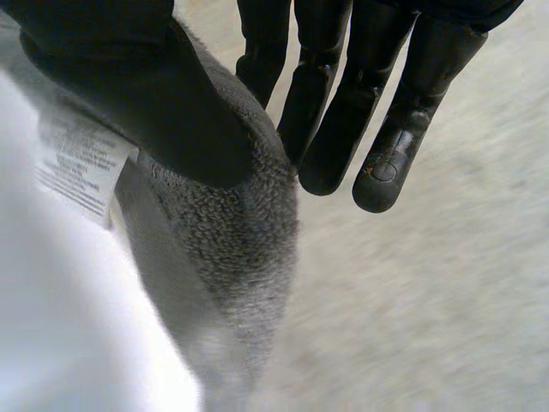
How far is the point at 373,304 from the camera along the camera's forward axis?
55.0cm

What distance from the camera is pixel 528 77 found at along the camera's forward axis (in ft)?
1.70

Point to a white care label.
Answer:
(78, 159)

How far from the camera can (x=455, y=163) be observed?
0.54 m

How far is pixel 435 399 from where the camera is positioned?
52.0 centimetres

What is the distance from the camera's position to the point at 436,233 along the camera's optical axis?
535 mm

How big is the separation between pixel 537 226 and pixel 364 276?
266mm

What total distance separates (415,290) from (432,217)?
0.12 meters

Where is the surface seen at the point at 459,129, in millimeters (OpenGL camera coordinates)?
(300, 118, -537)

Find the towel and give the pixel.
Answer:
[231, 233]

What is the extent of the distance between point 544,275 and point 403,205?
222 millimetres

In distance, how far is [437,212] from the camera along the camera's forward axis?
536mm

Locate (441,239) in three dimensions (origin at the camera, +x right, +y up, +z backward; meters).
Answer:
(0.269, -0.057, -0.533)

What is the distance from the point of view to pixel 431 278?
1.746 feet

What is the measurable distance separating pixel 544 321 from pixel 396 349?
0.703ft

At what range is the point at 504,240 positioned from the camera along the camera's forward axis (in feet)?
1.68
